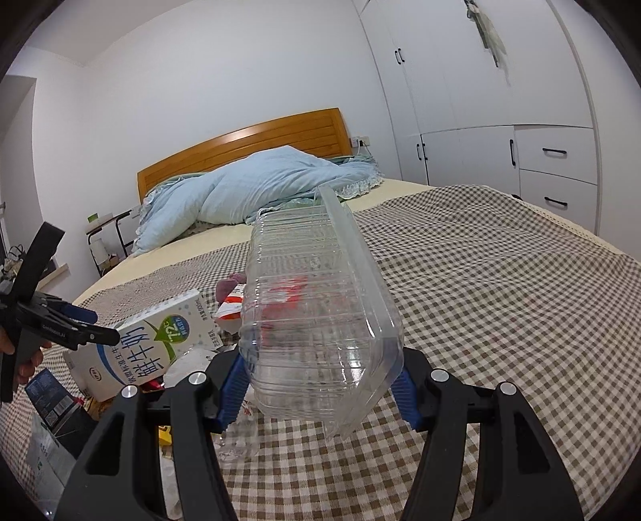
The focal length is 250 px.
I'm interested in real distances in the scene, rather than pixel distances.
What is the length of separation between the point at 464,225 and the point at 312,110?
1.71 meters

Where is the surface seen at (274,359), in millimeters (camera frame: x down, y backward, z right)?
(35, -87, -17)

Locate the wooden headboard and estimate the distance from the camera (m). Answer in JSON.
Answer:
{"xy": [248, 144], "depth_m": 1.634}

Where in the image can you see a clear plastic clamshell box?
(317,313)

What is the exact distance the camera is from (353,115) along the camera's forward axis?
1721 millimetres

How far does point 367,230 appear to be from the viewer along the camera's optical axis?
566mm

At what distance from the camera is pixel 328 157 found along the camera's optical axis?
1742 mm

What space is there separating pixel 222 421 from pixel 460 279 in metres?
0.33

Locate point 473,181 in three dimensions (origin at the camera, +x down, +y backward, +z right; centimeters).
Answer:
(-46.4, -111.0, 85.4)

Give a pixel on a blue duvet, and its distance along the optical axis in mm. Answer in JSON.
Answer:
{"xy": [261, 188], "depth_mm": 985}

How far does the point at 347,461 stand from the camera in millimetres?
134

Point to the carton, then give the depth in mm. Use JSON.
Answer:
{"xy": [160, 345], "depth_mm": 222}

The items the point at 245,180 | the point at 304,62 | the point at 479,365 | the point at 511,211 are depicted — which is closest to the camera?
the point at 479,365

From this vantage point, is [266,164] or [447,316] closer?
[447,316]

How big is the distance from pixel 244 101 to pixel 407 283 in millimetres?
1933

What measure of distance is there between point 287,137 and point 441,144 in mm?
1094

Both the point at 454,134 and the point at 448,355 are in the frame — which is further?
the point at 454,134

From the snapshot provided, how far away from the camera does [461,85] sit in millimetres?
858

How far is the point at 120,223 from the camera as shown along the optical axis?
4.814 ft

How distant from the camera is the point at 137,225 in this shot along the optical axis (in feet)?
5.45

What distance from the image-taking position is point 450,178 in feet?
4.31
